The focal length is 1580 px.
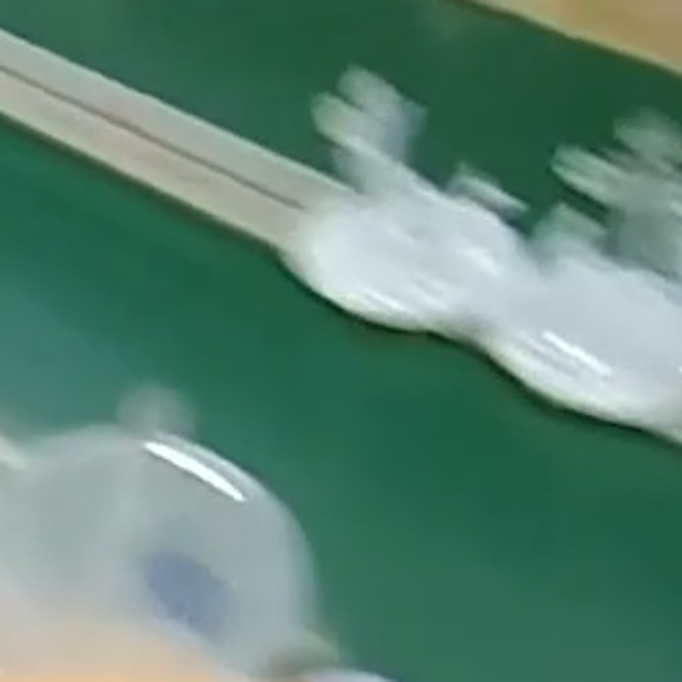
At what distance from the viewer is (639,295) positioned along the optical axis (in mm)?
901

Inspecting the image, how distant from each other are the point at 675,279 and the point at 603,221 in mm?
50

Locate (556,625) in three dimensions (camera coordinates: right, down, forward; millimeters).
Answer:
(140, 186, 1071)

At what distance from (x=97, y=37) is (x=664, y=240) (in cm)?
87.2

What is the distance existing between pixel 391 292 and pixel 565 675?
0.321m

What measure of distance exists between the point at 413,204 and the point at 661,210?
135 millimetres

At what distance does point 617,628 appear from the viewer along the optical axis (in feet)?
3.401

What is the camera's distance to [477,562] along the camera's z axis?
3.591ft

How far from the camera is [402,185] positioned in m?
0.903

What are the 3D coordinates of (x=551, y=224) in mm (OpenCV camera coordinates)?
(119, -67, 910)

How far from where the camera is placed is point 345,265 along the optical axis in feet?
3.023

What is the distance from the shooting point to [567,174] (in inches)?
35.48

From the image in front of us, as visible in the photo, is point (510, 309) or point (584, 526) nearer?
point (510, 309)

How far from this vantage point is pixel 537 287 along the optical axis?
918 millimetres

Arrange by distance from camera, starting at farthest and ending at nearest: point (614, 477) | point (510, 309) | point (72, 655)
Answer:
point (614, 477) > point (510, 309) > point (72, 655)

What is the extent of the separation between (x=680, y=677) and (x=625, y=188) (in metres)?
0.323

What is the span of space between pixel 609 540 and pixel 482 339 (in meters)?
0.193

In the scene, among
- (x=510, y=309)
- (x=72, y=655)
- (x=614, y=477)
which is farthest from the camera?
(x=614, y=477)

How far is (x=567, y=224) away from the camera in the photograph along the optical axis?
2.966 feet

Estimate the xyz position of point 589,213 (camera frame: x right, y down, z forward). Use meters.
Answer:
(0.139, -0.072, 0.899)

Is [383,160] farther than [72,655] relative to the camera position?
Yes

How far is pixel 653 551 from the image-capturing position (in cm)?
98.3
